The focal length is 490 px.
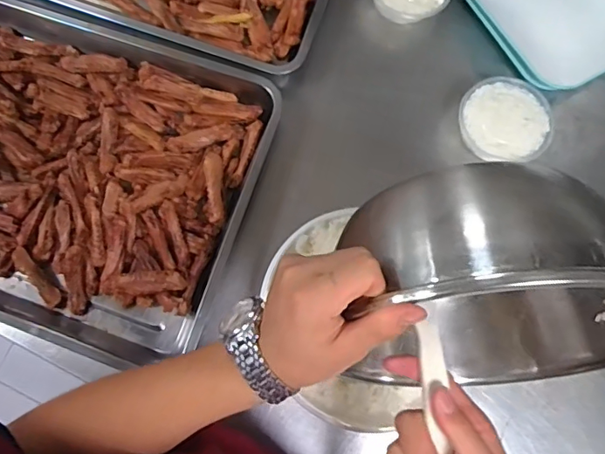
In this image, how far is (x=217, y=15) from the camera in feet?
2.198

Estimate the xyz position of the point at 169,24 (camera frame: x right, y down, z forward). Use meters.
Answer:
(-0.193, -0.292, 0.677)

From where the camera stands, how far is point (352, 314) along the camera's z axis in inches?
13.19

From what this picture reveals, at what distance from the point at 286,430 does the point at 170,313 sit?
19.4 cm

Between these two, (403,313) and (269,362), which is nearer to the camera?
(403,313)

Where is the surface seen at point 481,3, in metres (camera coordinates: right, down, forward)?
(0.248, -0.315, 0.711)

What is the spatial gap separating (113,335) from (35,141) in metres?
0.275

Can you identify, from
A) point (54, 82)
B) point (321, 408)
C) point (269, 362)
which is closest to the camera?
point (269, 362)

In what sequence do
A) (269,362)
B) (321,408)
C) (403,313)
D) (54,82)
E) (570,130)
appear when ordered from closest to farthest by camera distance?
(403,313)
(269,362)
(321,408)
(54,82)
(570,130)

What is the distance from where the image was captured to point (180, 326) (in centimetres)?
60.6

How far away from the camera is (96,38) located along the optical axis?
0.683 m

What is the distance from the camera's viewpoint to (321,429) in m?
0.601

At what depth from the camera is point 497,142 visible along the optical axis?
0.656 m

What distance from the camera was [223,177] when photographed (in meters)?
0.621

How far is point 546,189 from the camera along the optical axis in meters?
0.431

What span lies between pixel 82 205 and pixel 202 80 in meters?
0.229

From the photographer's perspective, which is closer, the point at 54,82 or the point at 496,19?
the point at 54,82

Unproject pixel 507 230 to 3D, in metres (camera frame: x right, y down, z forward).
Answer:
(0.152, 0.001, 0.396)

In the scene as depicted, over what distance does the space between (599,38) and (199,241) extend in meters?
0.607

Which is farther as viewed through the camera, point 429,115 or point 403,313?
point 429,115

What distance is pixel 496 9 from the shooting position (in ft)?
2.338

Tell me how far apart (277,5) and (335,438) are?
1.897 feet

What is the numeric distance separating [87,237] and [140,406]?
0.298 meters
